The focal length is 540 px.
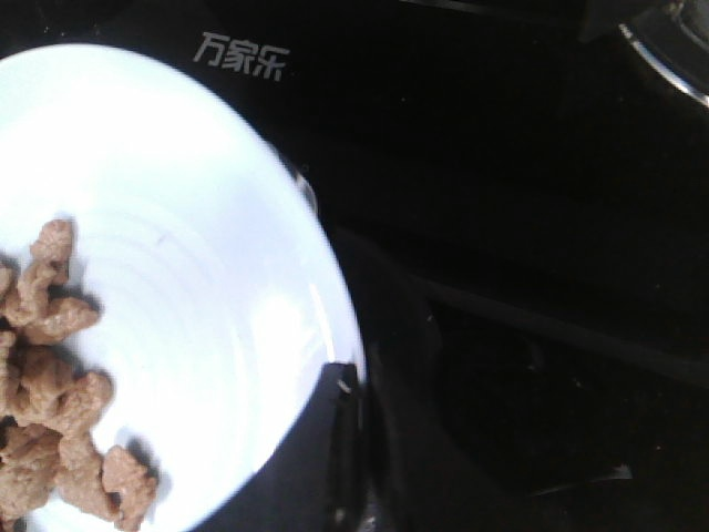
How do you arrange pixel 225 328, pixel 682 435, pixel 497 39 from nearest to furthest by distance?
pixel 225 328 → pixel 682 435 → pixel 497 39

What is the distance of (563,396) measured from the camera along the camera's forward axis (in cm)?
18.9

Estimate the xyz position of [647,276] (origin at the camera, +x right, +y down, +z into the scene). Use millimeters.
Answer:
(102, 8, 189)

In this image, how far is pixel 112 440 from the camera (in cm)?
16.8

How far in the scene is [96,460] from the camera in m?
0.17

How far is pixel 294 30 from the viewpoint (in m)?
0.24

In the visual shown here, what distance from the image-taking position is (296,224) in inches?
5.28

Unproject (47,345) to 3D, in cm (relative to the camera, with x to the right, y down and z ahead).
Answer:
(-9.5, 2.9, 17.2)

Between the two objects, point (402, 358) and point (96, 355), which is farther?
point (402, 358)

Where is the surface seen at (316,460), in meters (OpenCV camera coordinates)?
(-0.005, 0.029, 0.077)

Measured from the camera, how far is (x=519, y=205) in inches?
8.03

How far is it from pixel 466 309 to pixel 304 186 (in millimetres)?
86

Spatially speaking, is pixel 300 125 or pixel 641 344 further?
pixel 300 125

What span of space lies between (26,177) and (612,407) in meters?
0.20

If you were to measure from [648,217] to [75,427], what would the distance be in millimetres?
200

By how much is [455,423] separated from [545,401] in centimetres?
3.2

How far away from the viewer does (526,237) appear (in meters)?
0.20

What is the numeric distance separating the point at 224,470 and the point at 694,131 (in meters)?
0.19

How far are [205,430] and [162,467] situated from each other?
0.062 feet

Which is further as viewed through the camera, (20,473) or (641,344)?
(641,344)

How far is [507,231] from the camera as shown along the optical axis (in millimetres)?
203

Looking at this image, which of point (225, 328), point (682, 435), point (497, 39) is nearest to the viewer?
point (225, 328)

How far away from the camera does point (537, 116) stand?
0.683ft
